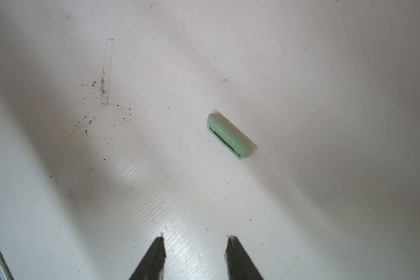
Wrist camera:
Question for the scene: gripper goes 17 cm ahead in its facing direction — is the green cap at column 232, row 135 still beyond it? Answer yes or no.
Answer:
No
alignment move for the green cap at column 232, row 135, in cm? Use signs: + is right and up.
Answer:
(+4.2, +1.6)
